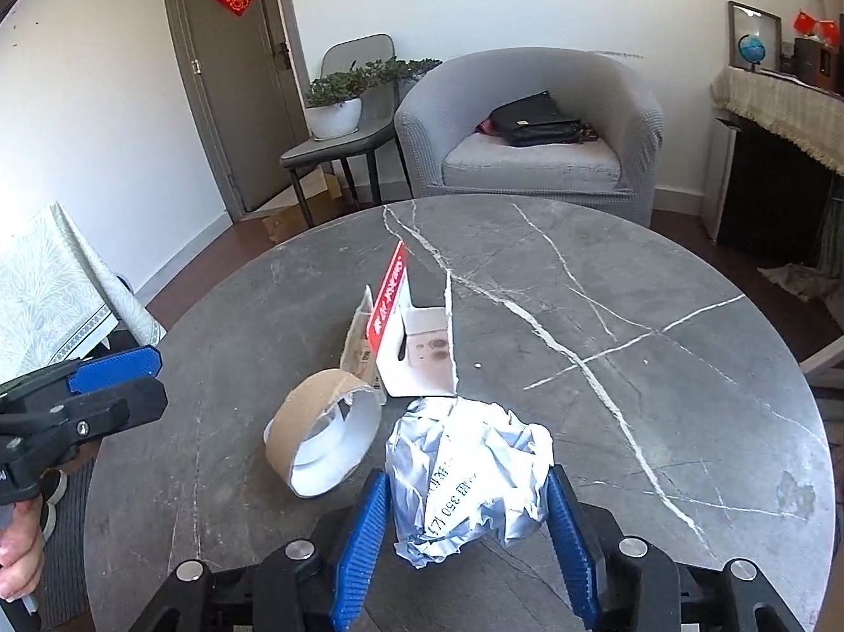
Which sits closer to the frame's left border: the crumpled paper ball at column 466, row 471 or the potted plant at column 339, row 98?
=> The potted plant.
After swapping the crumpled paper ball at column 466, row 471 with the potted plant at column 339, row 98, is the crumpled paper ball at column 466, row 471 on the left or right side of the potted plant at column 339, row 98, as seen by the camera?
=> Left.
